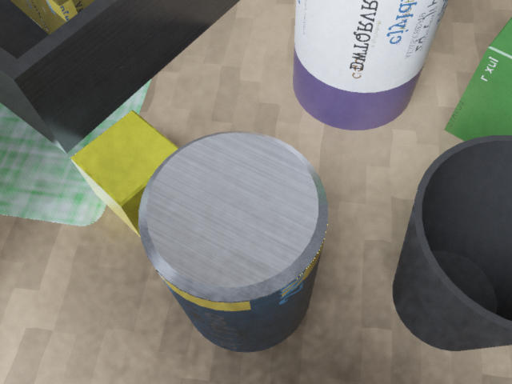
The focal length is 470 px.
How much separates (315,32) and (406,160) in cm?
10.6

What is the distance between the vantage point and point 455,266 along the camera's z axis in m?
0.273

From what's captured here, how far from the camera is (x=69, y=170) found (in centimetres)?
32.0

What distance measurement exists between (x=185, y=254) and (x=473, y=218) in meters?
0.161

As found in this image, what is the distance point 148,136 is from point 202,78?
101 millimetres

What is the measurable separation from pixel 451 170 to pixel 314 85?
0.404 ft

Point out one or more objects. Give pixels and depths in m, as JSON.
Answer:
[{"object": "block", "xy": [123, 164], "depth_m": 0.265}, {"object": "can", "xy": [237, 235], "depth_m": 0.173}]

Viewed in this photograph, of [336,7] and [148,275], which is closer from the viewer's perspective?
[336,7]

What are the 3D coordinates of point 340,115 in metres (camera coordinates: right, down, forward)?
(0.057, -0.051, 0.315)

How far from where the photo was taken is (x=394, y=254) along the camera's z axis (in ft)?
0.926

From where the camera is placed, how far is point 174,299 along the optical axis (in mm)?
274

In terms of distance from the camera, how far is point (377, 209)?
0.975 ft

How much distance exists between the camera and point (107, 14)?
289 millimetres

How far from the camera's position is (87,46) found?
0.951ft

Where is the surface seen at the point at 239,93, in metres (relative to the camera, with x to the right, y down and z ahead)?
(-0.012, -0.073, 0.347)

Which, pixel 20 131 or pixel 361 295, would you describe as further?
pixel 20 131

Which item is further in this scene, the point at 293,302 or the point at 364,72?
the point at 364,72

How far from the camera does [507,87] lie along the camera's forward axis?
0.873 ft
